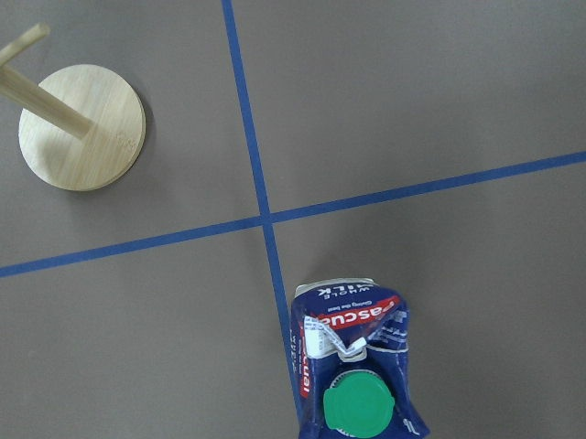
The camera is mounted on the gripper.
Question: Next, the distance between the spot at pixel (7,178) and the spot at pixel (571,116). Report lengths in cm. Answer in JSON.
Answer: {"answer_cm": 56.9}

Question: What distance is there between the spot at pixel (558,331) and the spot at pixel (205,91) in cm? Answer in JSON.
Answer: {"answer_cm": 41.4}

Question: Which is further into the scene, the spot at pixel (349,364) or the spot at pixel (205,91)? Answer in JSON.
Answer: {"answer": "spot at pixel (205,91)"}

